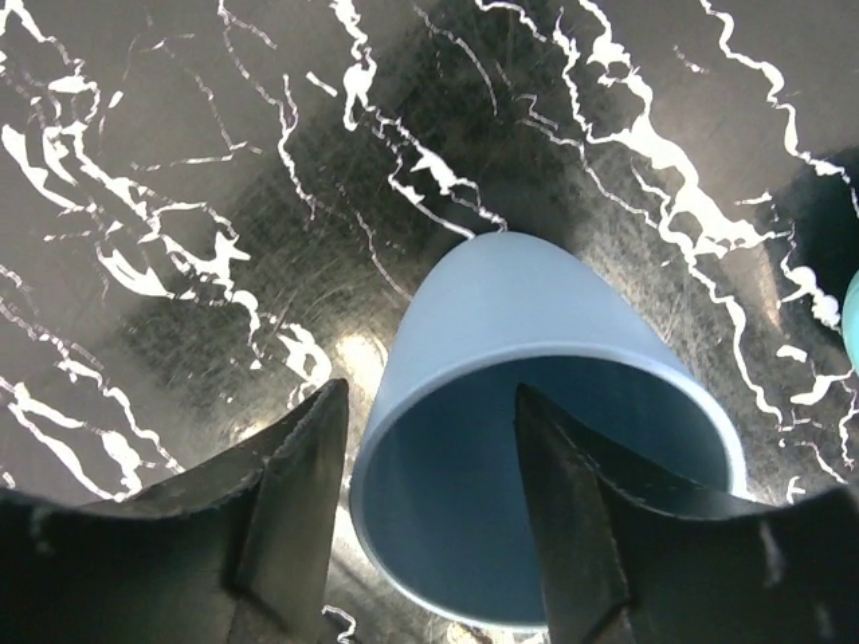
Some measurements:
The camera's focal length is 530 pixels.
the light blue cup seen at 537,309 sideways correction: 1 in to the right
